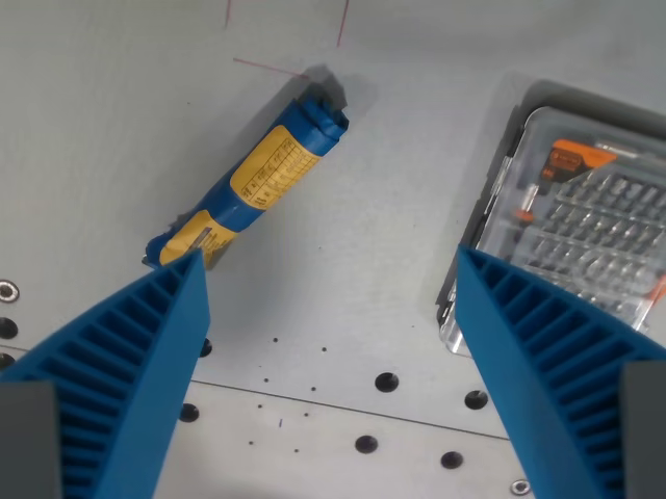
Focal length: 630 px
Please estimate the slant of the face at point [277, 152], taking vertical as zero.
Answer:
roughly 55 degrees
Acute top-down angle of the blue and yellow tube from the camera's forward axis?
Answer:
roughly 49 degrees
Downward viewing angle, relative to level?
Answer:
roughly 64 degrees
